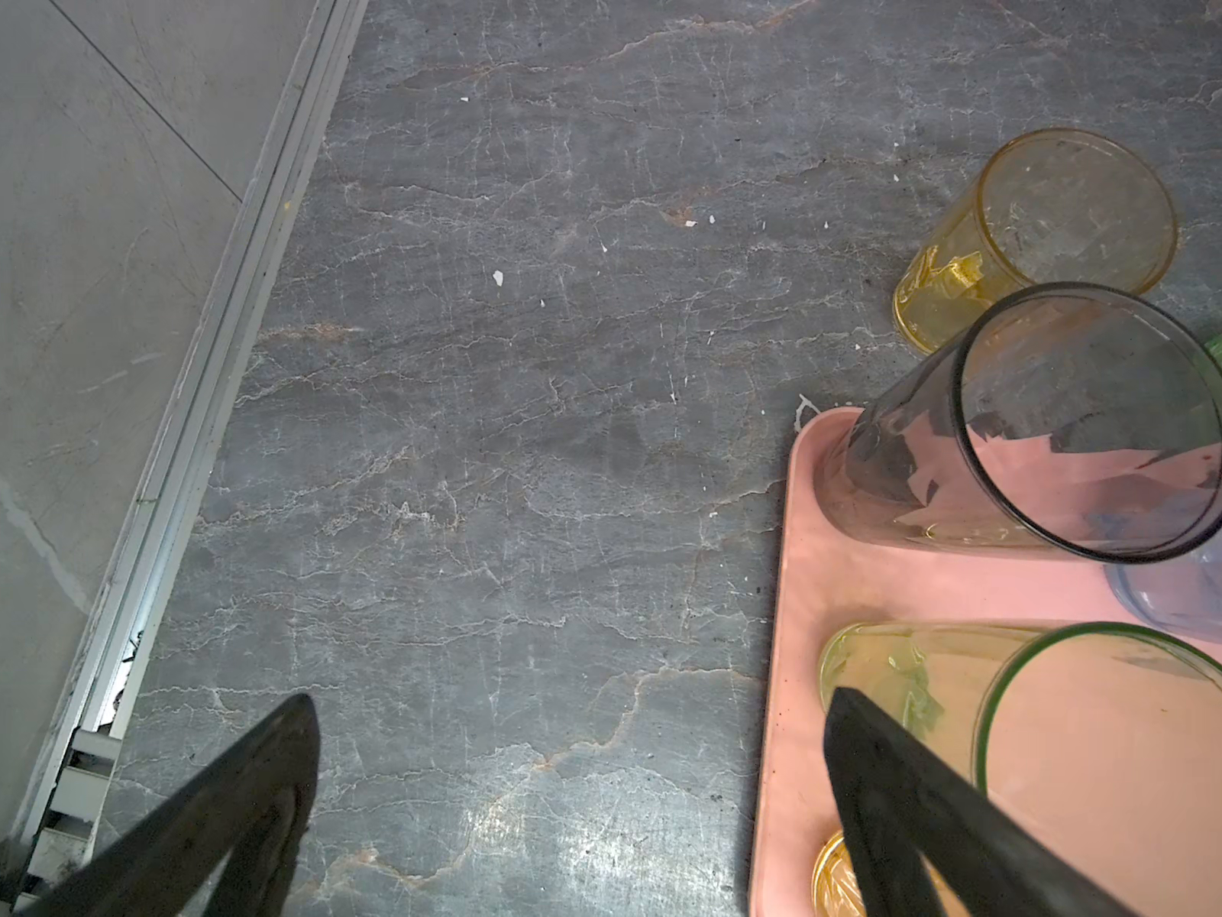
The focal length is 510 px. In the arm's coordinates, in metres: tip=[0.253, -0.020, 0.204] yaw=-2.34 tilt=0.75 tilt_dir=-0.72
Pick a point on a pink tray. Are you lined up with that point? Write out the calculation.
Pink tray: pixel (847, 581)
Where the gripper would land, going straight down: (587, 642)
Offset right in the image ≈ 0.142 m
Offset up in the image ≈ 0.029 m
Image right, in the arm's axes = (cos(yaw), sin(yaw)) = (cos(-2.34), sin(-2.34)) = (-0.696, -0.718)
Image up, in the arm's axes = (-sin(yaw), cos(yaw)) = (0.718, -0.696)
Move = offset right × image right + offset up × image up = 0.142 × (-0.696, -0.718) + 0.029 × (0.718, -0.696) = (-0.078, -0.122) m
Target = tip + move = (0.253, -0.020) + (-0.078, -0.122) = (0.175, -0.142) m
Length of the move = √((-0.078)² + (-0.122)²) = 0.145 m
Lined up (within 0.02 m)? 0.145 ≥ 0.02, so no
